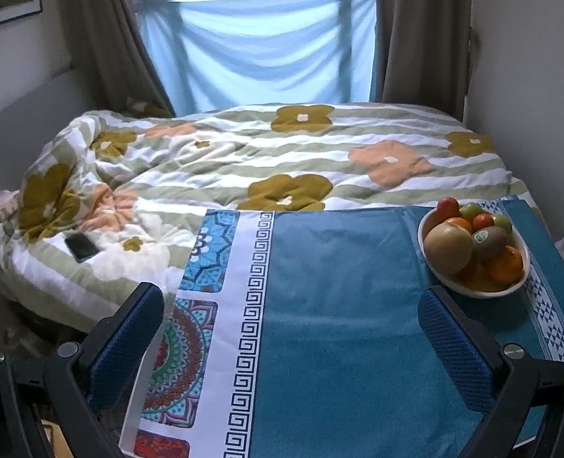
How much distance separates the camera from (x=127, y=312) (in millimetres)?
92

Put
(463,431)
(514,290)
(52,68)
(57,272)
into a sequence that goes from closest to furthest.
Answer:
(463,431) → (514,290) → (57,272) → (52,68)

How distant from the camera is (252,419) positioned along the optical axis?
11.20 inches

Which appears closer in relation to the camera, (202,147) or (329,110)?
(202,147)

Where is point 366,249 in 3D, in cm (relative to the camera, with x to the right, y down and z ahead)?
(13.1, 3.3, 46.1)

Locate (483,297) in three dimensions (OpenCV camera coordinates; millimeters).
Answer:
(265, 98, 329)

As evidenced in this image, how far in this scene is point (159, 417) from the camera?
280mm

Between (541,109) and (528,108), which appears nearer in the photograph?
(541,109)

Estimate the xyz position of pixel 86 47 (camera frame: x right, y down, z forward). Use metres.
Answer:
(-1.134, -0.986, 1.209)

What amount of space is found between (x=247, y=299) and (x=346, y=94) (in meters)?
1.530

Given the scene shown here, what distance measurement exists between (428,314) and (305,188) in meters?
0.811

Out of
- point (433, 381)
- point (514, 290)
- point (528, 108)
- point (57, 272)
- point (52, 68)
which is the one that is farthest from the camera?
point (52, 68)

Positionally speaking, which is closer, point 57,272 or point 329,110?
point 57,272

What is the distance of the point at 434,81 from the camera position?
1.341 meters

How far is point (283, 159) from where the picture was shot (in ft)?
3.401

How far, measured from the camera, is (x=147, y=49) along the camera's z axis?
4.537 feet

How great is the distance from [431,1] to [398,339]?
1.558 m

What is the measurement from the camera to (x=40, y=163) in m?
0.766

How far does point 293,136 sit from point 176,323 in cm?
94.0

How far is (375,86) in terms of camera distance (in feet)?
4.835

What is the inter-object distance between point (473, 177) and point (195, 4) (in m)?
1.573

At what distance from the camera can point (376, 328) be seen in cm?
35.9

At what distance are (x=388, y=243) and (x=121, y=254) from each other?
66.5 centimetres
